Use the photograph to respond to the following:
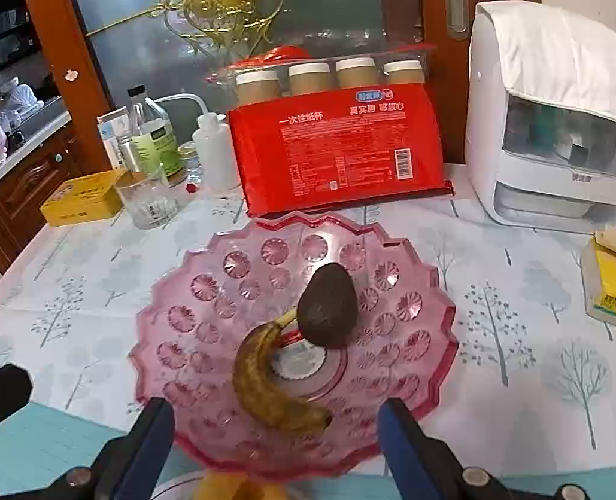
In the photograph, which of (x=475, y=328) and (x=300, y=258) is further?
(x=300, y=258)

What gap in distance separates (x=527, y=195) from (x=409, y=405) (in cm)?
34.4

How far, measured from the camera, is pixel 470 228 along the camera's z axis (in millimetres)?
459

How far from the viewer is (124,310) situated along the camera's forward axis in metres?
0.412

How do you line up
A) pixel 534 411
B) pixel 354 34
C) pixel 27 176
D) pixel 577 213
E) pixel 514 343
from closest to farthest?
pixel 534 411, pixel 514 343, pixel 577 213, pixel 354 34, pixel 27 176

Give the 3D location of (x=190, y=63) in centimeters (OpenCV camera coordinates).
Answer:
(-20.6, -35.7, 59.5)

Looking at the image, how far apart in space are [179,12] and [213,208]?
0.373 metres

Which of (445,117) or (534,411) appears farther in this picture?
(445,117)

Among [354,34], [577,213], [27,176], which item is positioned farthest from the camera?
[27,176]

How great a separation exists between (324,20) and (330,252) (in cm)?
40.3

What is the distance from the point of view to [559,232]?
44.2 centimetres

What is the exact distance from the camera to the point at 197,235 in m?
0.506

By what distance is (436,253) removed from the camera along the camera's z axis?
430 mm

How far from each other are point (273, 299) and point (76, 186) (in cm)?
51.5

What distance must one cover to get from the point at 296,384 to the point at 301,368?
1.7 centimetres

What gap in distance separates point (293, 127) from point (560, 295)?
38.5 centimetres

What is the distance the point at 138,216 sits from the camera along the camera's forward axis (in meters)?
0.525

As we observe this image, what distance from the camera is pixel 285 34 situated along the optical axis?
0.534 m

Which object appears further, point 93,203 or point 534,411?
point 93,203

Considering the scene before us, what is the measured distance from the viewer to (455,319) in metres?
0.354

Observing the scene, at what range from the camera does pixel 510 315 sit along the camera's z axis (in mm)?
350

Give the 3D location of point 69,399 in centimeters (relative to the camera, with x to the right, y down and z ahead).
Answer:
(-26.4, 15.8, 31.7)

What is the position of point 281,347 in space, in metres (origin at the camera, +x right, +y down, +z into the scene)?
(-0.025, 0.094, 0.346)
